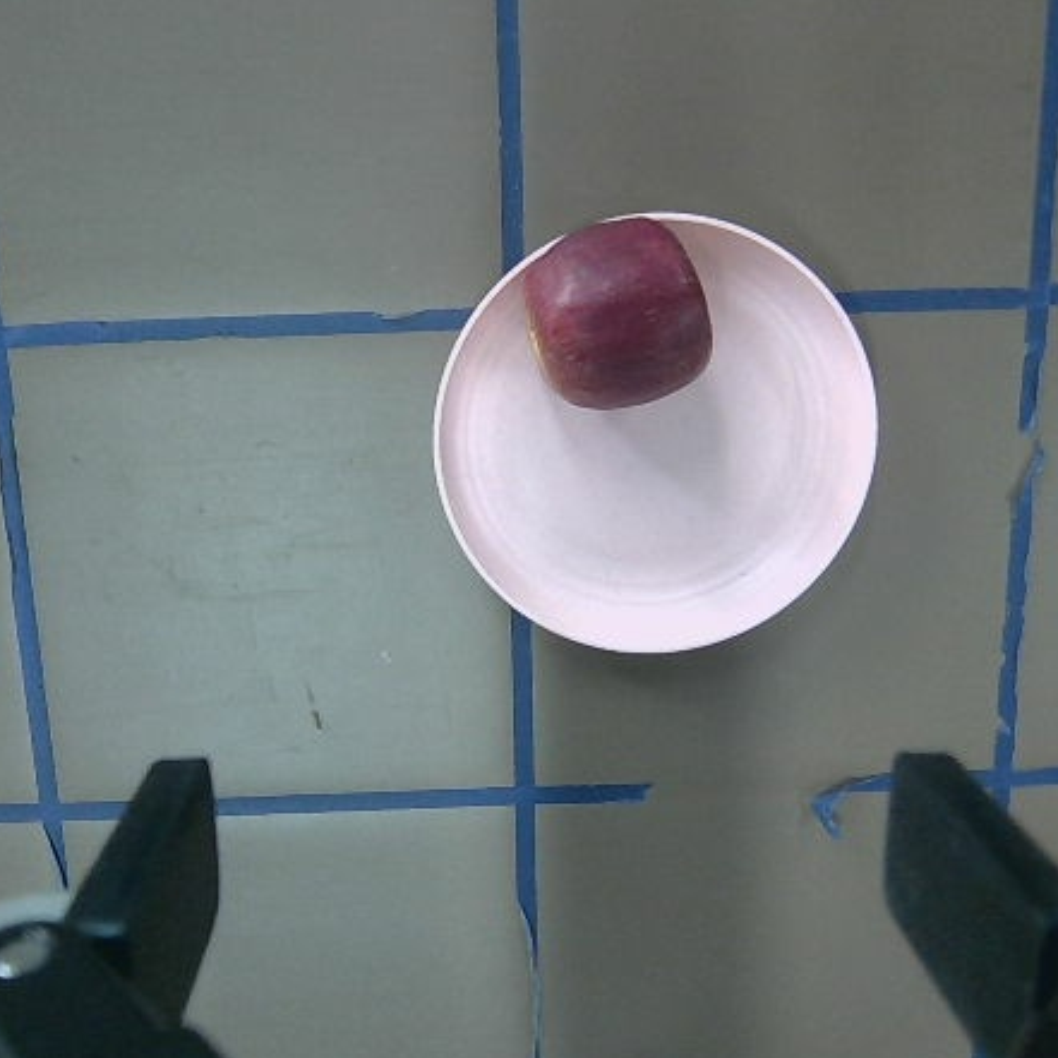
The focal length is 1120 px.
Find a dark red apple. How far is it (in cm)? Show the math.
Position in the image: (617, 298)
Endpoints: (595, 224), (639, 403)
Size in pixels = √((639 - 595)² + (403 - 224)²) = 184 px
Real size ≈ 7.4 cm
Depth = focal length × real size / size in pixels = 1120 × 7.4 / 184 = 45.0 cm
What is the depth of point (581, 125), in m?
0.498
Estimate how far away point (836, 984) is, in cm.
58.9
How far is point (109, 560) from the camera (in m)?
0.539
